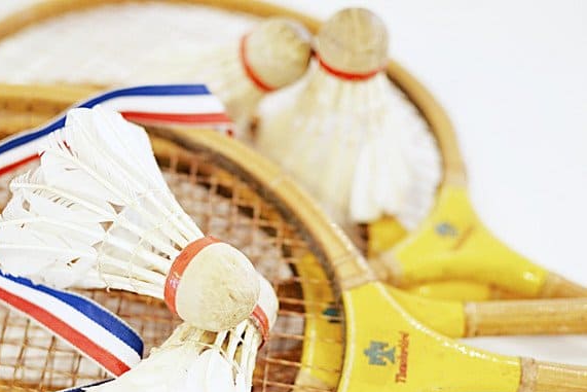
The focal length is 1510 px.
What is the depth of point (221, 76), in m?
0.61
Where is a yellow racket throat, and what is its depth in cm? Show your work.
Location: (460, 252)
Opposite edges: (402, 240), (546, 273)
Size in the image = √((546 - 402)² + (273 - 240)²) = 148 px
Actual size ≈ 5.7 cm
Depth = focal length × actual size / size in the image = 1510 × 5.7 / 148 = 58.2 cm
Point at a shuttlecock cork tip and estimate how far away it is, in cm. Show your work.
Location: (217, 288)
Opposite edges: (192, 324), (241, 252)
Size in the image = √((241 - 192)² + (324 - 252)²) = 87 px
Actual size ≈ 2.7 cm
Depth = focal length × actual size / size in the image = 1510 × 2.7 / 87 = 46.9 cm
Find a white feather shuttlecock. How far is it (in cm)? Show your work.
Location: (118, 225)
Opposite edges: (28, 172), (252, 308)
Size in the image = √((252 - 28)² + (308 - 172)²) = 262 px
Actual size ≈ 8.4 cm
Depth = focal length × actual size / size in the image = 1510 × 8.4 / 262 = 48.4 cm
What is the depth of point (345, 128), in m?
0.60
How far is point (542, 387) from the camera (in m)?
0.52
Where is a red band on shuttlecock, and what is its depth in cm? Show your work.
Location: (181, 269)
Opposite edges: (163, 300), (204, 237)
Size in the image = √((204 - 163)² + (300 - 237)²) = 75 px
Actual size ≈ 2.4 cm
Depth = focal length × actual size / size in the image = 1510 × 2.4 / 75 = 48.3 cm
